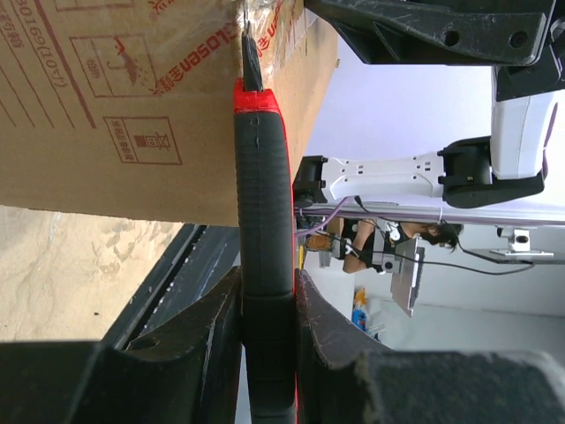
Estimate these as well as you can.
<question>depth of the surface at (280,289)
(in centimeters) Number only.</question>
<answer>10.8</answer>
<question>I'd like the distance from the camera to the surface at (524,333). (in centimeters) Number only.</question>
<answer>312.6</answer>
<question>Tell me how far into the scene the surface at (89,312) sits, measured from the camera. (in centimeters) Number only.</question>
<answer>29.5</answer>
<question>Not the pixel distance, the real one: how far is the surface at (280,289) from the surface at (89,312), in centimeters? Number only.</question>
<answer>25.9</answer>
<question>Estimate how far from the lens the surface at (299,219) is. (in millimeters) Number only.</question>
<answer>1112</answer>
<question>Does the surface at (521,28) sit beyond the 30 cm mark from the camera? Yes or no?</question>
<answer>no</answer>
